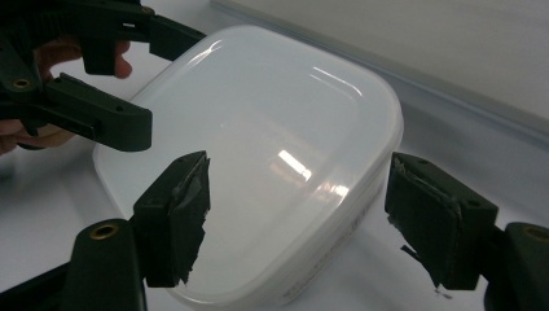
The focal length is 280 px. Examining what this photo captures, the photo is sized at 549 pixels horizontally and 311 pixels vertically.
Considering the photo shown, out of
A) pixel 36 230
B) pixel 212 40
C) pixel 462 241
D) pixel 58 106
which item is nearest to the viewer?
pixel 462 241

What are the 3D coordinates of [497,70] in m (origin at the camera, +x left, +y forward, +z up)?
(-0.123, 0.154, 0.046)

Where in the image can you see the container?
[272,141]

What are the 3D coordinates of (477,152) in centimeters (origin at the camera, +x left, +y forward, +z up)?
(-11.0, 15.1, 0.2)

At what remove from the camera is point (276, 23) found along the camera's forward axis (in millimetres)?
245

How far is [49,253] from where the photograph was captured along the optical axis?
199 mm

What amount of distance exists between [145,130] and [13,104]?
0.161ft

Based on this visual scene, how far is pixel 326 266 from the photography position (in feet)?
0.473

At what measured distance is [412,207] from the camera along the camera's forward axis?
3.16 inches

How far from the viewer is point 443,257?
0.068 metres

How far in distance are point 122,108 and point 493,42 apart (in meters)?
0.203

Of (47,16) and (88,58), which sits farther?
(88,58)

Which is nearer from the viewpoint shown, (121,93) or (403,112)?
(403,112)

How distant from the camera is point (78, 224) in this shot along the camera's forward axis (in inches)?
8.08

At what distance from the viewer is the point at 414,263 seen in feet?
0.440

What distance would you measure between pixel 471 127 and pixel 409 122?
0.106 feet

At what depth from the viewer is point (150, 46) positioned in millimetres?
178

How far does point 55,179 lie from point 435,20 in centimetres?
31.8
